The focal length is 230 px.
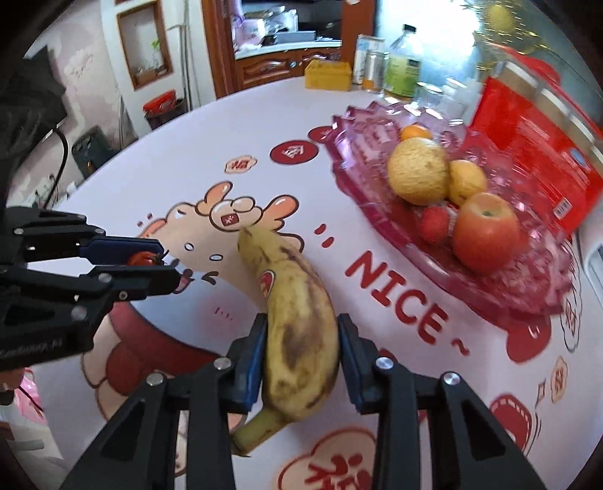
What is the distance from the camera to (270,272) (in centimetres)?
12.7

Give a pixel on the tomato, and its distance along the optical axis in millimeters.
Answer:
(141,259), 114 millimeters

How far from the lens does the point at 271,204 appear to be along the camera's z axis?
0.686ft

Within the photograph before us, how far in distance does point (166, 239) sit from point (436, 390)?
0.751 feet

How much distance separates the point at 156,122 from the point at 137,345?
4.175ft

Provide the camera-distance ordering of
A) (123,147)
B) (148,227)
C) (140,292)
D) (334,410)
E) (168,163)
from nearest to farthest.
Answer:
1. (140,292)
2. (334,410)
3. (148,227)
4. (168,163)
5. (123,147)

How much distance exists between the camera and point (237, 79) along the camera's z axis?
34.88 inches

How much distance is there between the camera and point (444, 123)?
0.214m

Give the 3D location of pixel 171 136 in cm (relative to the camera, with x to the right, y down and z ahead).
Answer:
(-22.4, -21.1, 30.6)

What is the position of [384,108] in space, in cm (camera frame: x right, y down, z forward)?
(9.1, -16.7, 20.4)

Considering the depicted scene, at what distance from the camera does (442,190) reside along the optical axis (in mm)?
167

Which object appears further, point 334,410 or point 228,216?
point 228,216

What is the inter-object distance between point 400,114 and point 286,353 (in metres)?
0.269

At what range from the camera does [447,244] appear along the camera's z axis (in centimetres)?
16.8

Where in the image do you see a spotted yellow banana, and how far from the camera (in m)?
(286,271), 0.122 m

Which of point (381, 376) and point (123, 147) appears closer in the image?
point (381, 376)

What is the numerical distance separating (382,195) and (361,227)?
0.035 meters

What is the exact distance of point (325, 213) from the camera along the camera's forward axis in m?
0.204

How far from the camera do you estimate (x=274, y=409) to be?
0.079 meters
